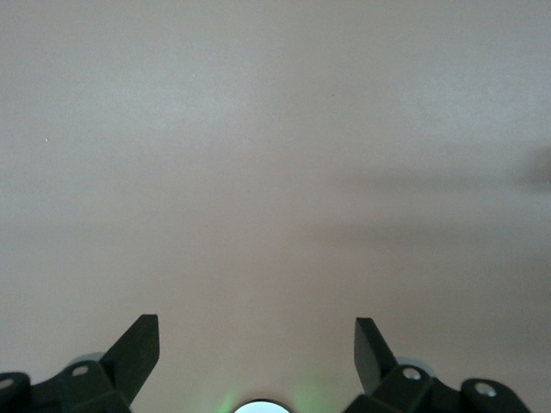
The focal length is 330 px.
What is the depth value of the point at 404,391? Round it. about 10 cm
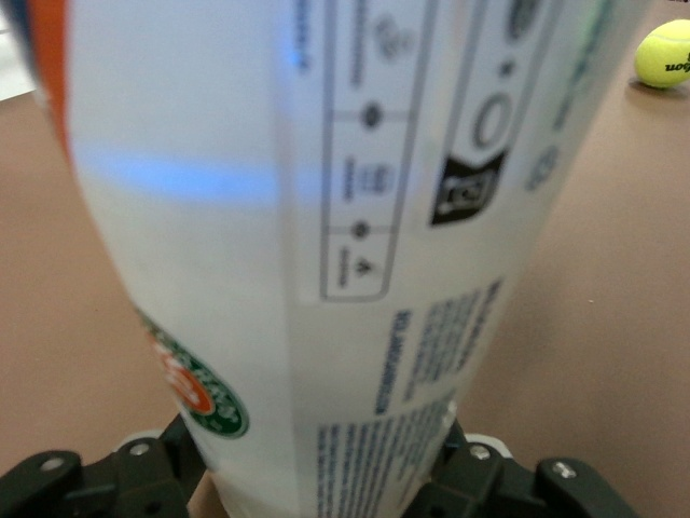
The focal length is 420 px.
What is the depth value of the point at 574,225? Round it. about 29 cm
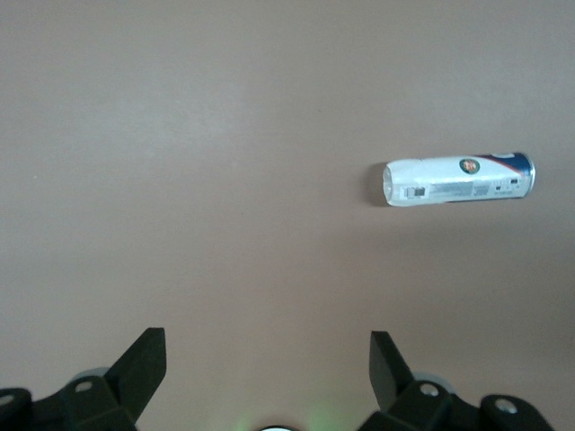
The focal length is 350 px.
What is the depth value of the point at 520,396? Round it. about 67 cm
